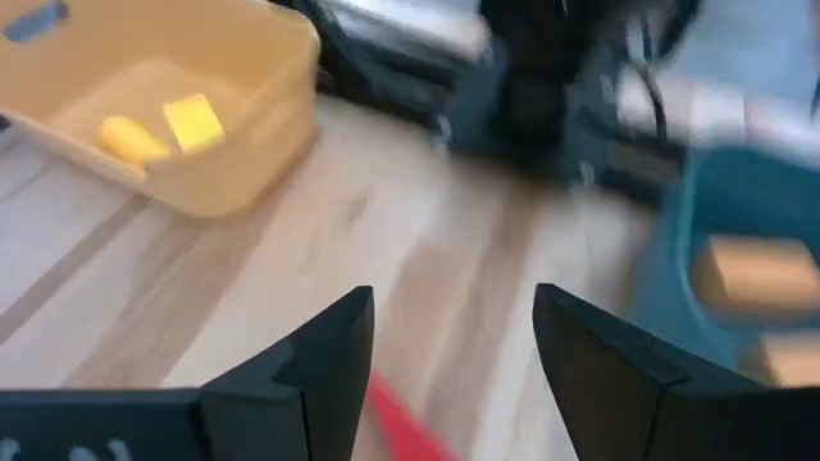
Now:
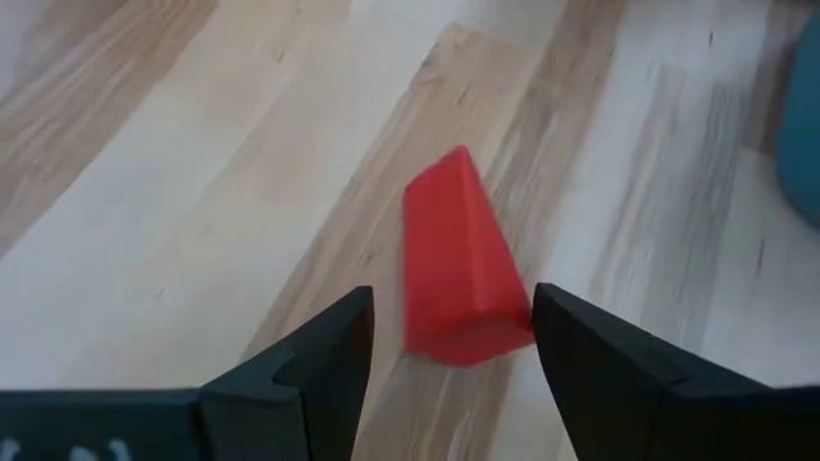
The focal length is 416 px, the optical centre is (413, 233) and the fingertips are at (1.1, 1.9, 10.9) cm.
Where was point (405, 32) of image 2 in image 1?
[386, 248]
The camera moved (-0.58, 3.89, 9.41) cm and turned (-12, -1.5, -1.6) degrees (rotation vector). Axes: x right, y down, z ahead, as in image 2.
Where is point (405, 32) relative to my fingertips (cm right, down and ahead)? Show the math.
Same point in image 1: (386, 248)
Lens distortion: small
Corrected for the turn = (386, 248) rotated by (12, 1.5, 1.6) degrees = (397, 160)
Shift in y = 160 − 32 = 128 px
Pixels from centre = 160 − 233 = -73 px
Depth = (focal length × move down − pixels from centre × move ahead) / shift = (416 × 3.89 − (-73) × 9.41) / 128 = (1618.24 − (-686.93)) / 128 = 2305.17 / 128 = 18.0 cm
Right of the camera = (x − centre x) × depth / focal length = (405 − 413) × 18.0 / 416 = -0.3 cm
Down from the camera = (y − centre y) × depth / focal length = (32 − 233) × 18.0 / 416 = -8.7 cm
From the fingertips = (right, down, depth) − fingertips = (-0.3, -8.7, 18.0) − (1.1, 1.9, 10.9) = (-1.4, -10.6, 7.1) cm
Between the fingers? no
